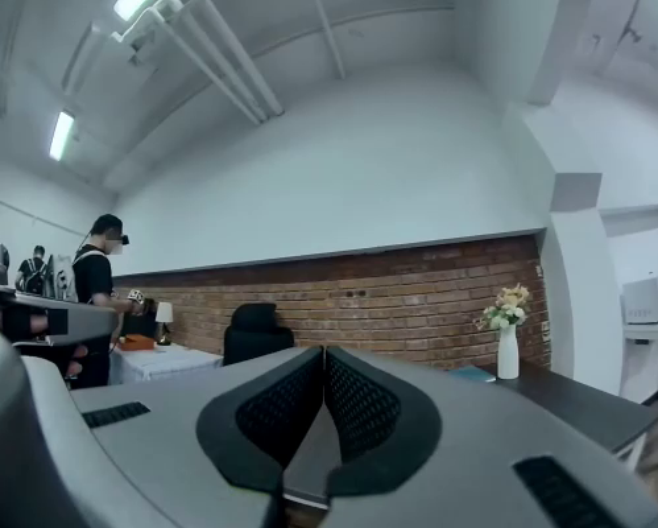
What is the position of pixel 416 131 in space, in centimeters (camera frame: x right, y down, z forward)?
(56.5, -84.5, 106.1)

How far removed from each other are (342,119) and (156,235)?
2.136m

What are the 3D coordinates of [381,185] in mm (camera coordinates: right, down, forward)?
(304, -447, 1064)

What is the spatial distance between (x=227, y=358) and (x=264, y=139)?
5.548ft

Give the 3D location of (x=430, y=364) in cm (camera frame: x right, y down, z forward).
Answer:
(53.2, 53.9, 93.7)

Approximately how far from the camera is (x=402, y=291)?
1061mm

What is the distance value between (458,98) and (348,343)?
1828 millimetres

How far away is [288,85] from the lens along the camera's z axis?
145.6cm

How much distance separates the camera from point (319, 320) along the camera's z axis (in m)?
1.168

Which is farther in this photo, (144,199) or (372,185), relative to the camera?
(144,199)

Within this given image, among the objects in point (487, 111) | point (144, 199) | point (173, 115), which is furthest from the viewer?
point (144, 199)

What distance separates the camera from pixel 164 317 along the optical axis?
1.423 metres

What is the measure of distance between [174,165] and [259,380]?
287.6 cm

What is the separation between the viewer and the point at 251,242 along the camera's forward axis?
1266 mm

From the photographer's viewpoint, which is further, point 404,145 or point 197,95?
point 197,95

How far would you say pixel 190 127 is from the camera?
5.684 ft

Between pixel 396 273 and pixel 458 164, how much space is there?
0.740m

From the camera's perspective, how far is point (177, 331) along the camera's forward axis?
5.000ft

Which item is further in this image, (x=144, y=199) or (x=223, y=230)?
(x=144, y=199)

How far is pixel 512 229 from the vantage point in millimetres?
812

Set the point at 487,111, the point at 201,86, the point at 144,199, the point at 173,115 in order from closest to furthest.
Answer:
1. the point at 487,111
2. the point at 201,86
3. the point at 173,115
4. the point at 144,199

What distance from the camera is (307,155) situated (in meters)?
1.268

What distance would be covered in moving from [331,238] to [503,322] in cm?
92.1
